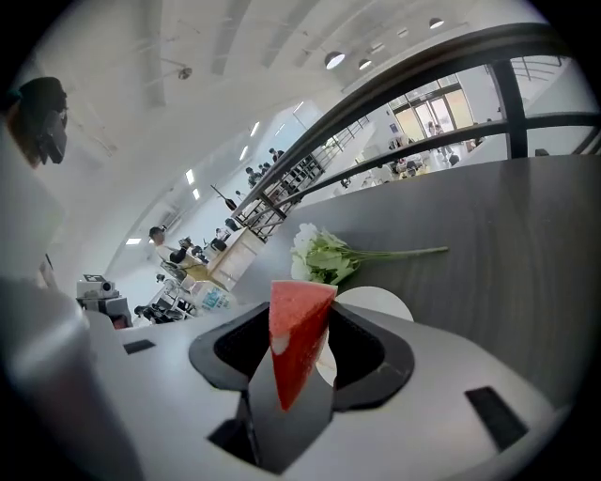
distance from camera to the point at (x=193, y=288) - 25.7 centimetres.
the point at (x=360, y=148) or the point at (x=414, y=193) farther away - The point at (x=360, y=148).
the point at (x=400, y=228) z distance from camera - 24.8 centimetres.
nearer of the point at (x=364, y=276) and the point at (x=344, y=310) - The point at (x=344, y=310).
